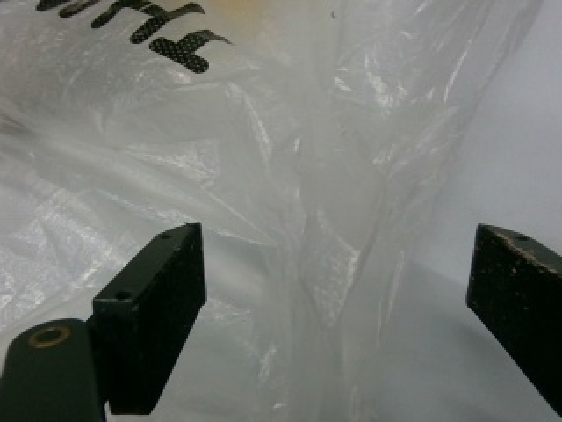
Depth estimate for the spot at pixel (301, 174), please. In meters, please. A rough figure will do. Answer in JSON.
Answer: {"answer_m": 0.14}
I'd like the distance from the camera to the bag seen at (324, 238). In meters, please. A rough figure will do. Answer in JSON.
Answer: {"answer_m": 0.11}
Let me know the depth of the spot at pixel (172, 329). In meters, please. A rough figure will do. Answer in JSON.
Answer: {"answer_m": 0.08}
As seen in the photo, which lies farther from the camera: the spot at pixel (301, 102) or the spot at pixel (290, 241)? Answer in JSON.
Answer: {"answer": "spot at pixel (301, 102)"}
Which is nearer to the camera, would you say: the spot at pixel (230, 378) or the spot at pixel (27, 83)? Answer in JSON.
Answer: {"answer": "spot at pixel (230, 378)"}
